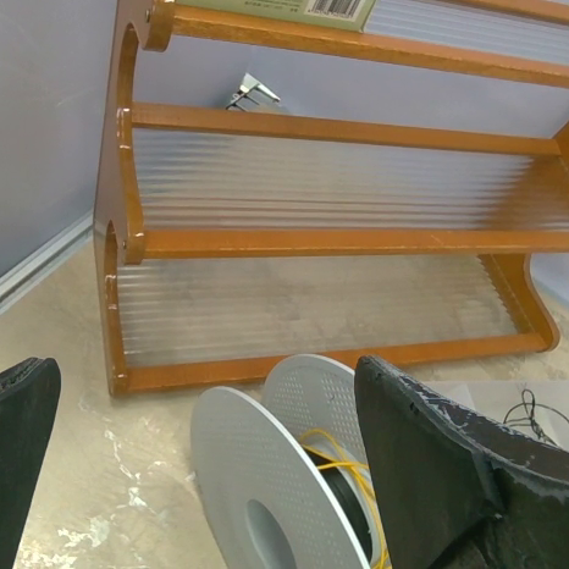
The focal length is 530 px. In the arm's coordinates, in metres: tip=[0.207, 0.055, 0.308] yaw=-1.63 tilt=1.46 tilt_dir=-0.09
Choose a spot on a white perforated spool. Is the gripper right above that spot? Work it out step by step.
White perforated spool: at (280, 526)
Spot straight below the gripper: (110, 545)
Error right in the picture ≈ 0.084 m
Error up in the picture ≈ -0.007 m (as if seen from straight overhead; perspective puts the point's pixel above the landing spot)
Picture right, in the arm's axes = (cos(yaw), sin(yaw)) = (cos(-1.63), sin(-1.63)) = (-0.059, -0.998)
Picture up, in the arm's axes = (-sin(yaw), cos(yaw)) = (0.998, -0.059)
Move = error right · picture right + error up · picture up = 0.084 · (-0.059, -0.998) + (-0.007) · (0.998, -0.059) = (-0.012, -0.083) m
New position = tip + move = (0.207, 0.055) + (-0.012, -0.083) = (0.195, -0.028) m
Distance to move = √((-0.012)² + (-0.083)²) = 0.084 m
Lined up (within 0.02 m)? 0.084 ≥ 0.02, so no
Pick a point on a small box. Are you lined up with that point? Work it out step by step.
Small box: at (330, 12)
Spot straight below the gripper: (110, 545)
Error right in the picture ≈ 0.062 m
Error up in the picture ≈ 0.218 m
Picture right, in the arm's axes = (cos(yaw), sin(yaw)) = (cos(-1.63), sin(-1.63)) = (-0.059, -0.998)
Picture up, in the arm's axes = (-sin(yaw), cos(yaw)) = (0.998, -0.059)
Move = error right · picture right + error up · picture up = 0.062 · (-0.059, -0.998) + 0.218 · (0.998, -0.059) = (0.214, -0.075) m
New position = tip + move = (0.207, 0.055) + (0.214, -0.075) = (0.421, -0.020) m
Distance to move = √(0.214² + (-0.075)²) = 0.227 m
Lined up (within 0.02 m)? 0.227 ≥ 0.02, so no
